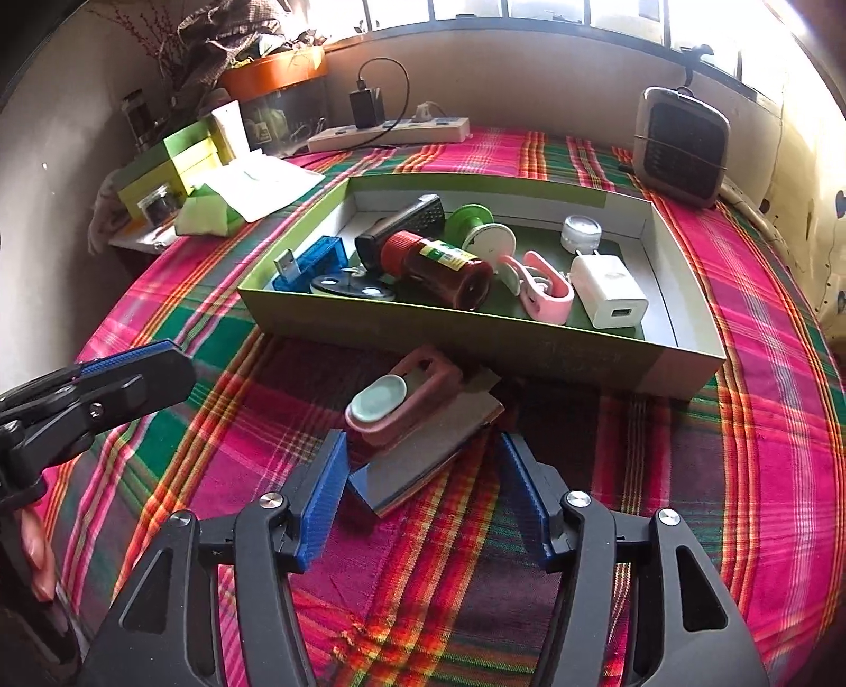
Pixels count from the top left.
Q1. Suppose the planner flips the frame vertically. Which side, left or right, holds the white charger at pixel (606, 287)?
A1. right

Q2. Exchanging the black adapter at pixel (365, 101) with the pink clip at pixel (548, 306), does the pink clip at pixel (548, 306) travel toward the image's right or left side?
A2. left

Q3. A pointer held at the black adapter at pixel (365, 101) should indicate the pink clip at pixel (548, 306). Which way in the image does it aim horizontally, left or right?
A3. right

Q4. A horizontal scan of the image sees the red-capped bottle at pixel (459, 277) before the white charger at pixel (606, 287). At which edge, right or left, does the scan finish?
A4. right

